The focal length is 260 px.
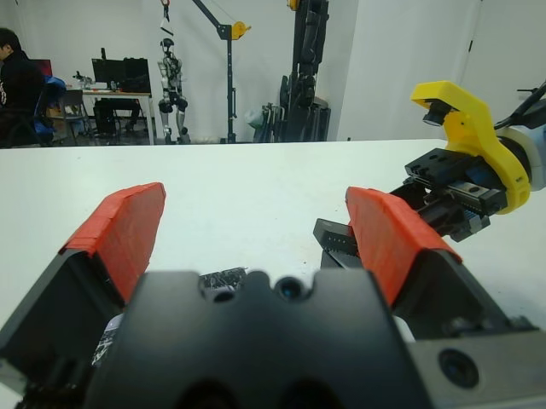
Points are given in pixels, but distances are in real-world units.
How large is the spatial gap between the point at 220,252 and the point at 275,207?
12.7cm

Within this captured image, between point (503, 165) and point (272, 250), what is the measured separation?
0.197 meters

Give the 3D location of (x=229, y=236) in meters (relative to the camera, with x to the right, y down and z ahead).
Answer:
(-0.030, 0.025, 0.289)

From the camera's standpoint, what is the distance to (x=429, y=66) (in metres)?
2.460

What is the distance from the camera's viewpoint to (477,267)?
254 mm

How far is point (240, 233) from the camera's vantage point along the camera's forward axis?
11.63 inches

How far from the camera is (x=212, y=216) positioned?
330mm

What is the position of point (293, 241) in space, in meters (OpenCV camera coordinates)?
(0.041, 0.030, 0.284)

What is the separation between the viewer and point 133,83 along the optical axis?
3101 mm

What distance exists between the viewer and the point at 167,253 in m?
0.258

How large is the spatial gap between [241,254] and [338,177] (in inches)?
12.04

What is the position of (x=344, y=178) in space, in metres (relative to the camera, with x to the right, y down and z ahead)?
(0.165, -0.068, 0.483)

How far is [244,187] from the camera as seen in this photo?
1.374 feet

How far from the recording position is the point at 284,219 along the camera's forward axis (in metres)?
0.330

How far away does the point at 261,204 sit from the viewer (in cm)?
36.4
